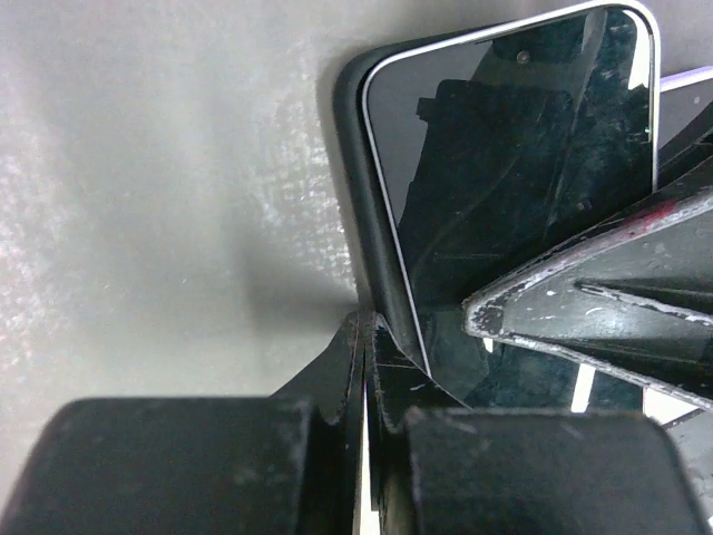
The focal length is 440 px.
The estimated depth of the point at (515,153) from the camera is 13.3 cm.
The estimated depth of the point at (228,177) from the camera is 11.9 cm.
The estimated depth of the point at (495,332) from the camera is 13.4 cm.
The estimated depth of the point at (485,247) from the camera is 13.9 cm.
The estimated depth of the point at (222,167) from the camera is 11.7 cm.
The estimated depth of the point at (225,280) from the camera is 12.8 cm.
